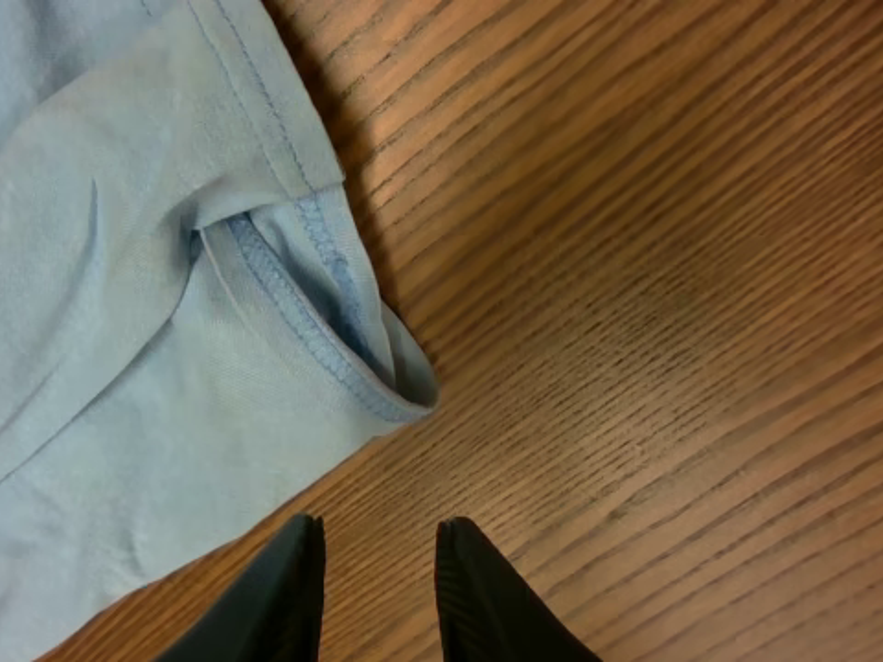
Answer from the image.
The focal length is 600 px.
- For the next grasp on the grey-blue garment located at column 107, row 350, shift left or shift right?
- left
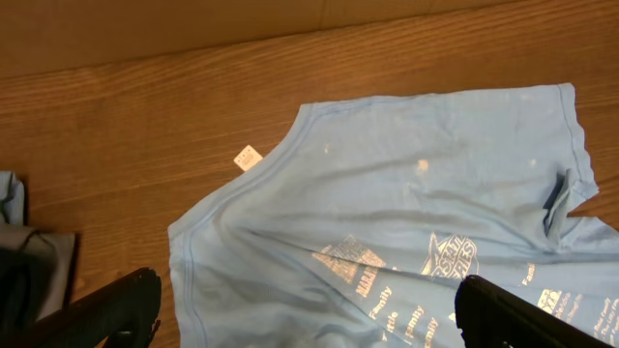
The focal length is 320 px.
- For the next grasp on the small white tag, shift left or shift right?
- left
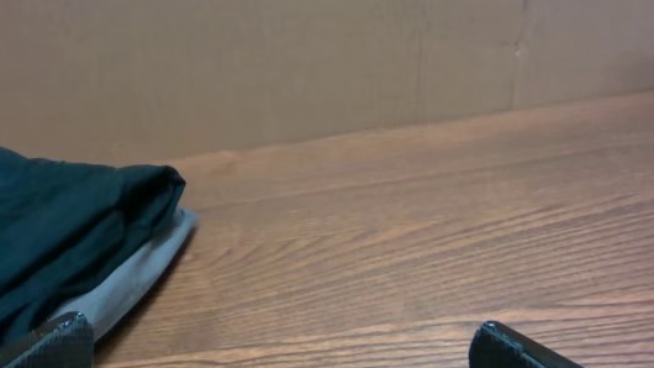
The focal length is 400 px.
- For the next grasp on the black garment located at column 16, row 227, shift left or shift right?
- left
